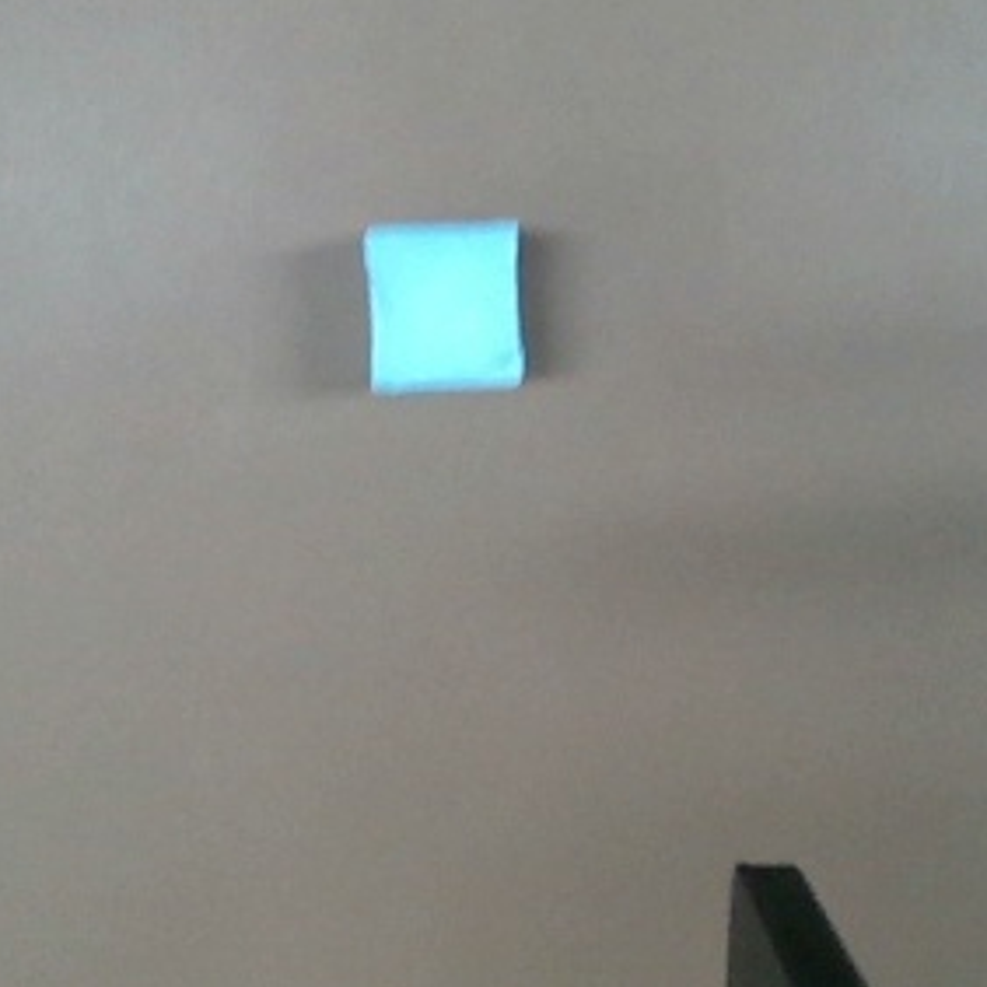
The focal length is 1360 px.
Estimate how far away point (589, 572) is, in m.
0.59
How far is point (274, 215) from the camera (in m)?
0.58
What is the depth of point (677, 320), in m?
0.58
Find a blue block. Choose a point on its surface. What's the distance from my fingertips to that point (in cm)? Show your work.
Where the fingertips would meet: at (331, 940), depth: about 16.4 cm
Blue block: at (442, 274), depth: about 51.9 cm
Forward = object depth - fingertip depth = 51.9 - 16.4 = 35.5 cm
Right of the fingertips: about 2.0 cm
Down from the fingertips: about -12.1 cm
Total distance = sqrt(forward^2 + right^2 + down^2) = sqrt(35.5^2 + 2.0^2 + (-12.1)^2) = 37.6 cm
